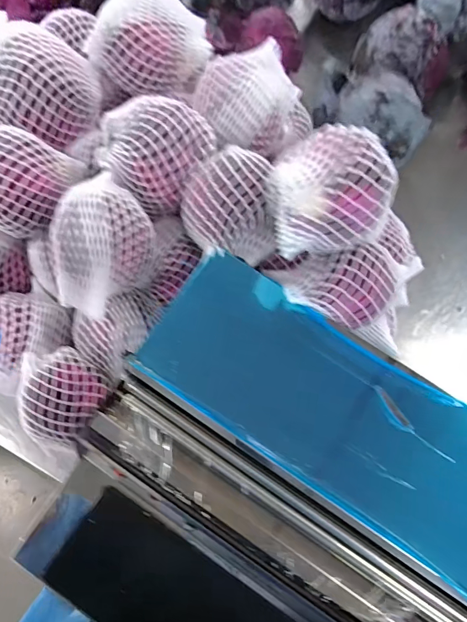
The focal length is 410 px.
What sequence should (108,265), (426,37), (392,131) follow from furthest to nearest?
(426,37), (392,131), (108,265)

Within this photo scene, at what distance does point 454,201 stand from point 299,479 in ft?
2.00

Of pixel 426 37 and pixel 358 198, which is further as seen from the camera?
pixel 426 37

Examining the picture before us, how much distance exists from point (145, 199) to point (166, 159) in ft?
0.18

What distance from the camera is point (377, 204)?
457 millimetres

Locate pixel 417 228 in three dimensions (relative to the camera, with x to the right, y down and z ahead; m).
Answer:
(0.327, -0.129, 0.809)

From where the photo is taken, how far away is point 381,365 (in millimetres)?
464

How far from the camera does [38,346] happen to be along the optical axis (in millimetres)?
520

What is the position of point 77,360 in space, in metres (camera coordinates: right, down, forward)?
(-0.199, 0.069, 0.511)

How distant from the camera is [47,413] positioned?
0.47 m

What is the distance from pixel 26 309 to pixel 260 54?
0.43m

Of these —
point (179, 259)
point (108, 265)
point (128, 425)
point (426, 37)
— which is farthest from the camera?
point (426, 37)

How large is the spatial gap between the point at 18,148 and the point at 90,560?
1.603 ft

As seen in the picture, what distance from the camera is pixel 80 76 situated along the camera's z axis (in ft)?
2.00

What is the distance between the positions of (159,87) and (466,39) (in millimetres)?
527

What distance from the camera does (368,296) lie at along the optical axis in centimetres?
49.2

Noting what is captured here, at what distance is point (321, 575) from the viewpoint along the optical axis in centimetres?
37.1

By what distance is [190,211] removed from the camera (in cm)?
53.6

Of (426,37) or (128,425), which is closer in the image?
(128,425)

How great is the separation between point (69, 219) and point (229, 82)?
10.16 inches

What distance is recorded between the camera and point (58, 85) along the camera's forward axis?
1.892ft

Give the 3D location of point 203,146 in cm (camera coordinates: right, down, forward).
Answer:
(-3.9, -18.5, 55.3)
